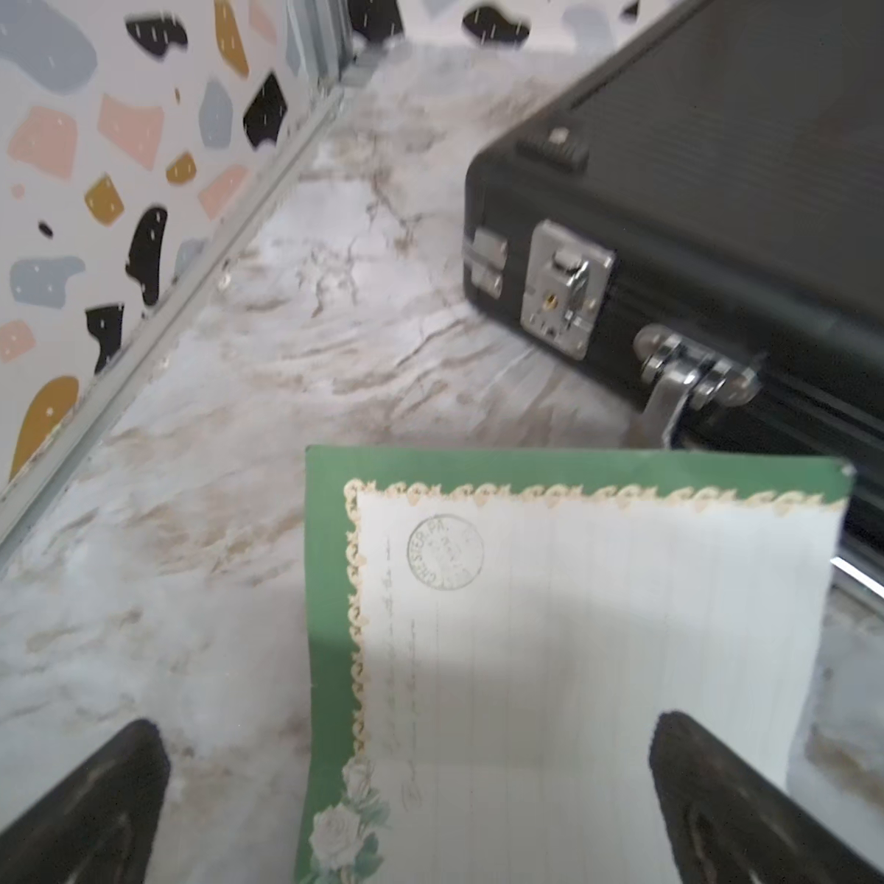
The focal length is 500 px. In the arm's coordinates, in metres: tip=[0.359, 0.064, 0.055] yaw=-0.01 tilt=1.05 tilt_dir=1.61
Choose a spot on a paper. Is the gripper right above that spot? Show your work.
Paper: at (543, 597)
Going straight down, the gripper lands at: (422, 758)
Offset right in the picture: about 0.030 m
Offset up in the picture: about 0.027 m
Picture right, in the arm's axes = (cos(yaw), sin(yaw)) = (cos(-0.01), sin(-0.01)) = (1.000, -0.010)
Picture up, in the arm's axes = (-sin(yaw), cos(yaw)) = (0.010, 1.000)
Move = offset right * picture right + offset up * picture up = 0.030 * (1.000, -0.010) + 0.027 * (0.010, 1.000) = (0.030, 0.027) m
Target = tip + move = (0.359, 0.064) + (0.030, 0.027) = (0.389, 0.091) m
Length of the move = sqrt(0.030^2 + 0.027^2) = 0.040 m
Lined up (within 0.02 m)? 0.040 >= 0.02, so no
